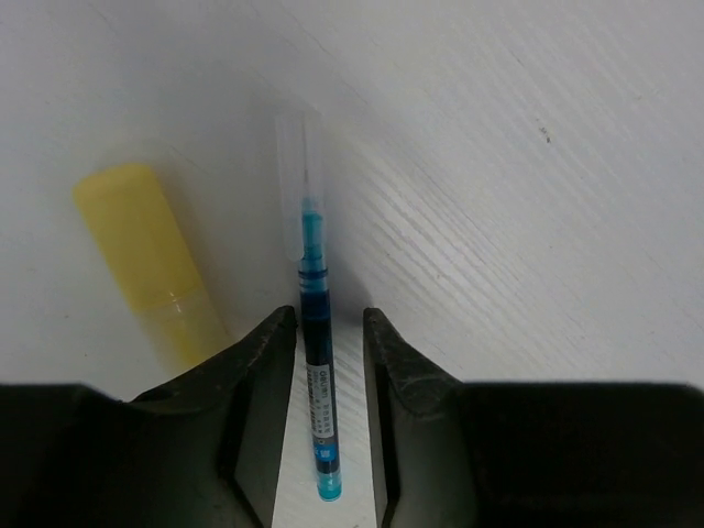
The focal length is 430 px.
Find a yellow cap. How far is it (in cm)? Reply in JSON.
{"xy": [121, 200], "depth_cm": 12.5}
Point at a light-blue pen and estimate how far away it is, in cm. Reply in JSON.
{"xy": [297, 127], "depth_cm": 13.2}
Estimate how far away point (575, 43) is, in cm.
13.0
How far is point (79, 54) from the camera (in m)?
0.12
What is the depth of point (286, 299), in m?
0.15
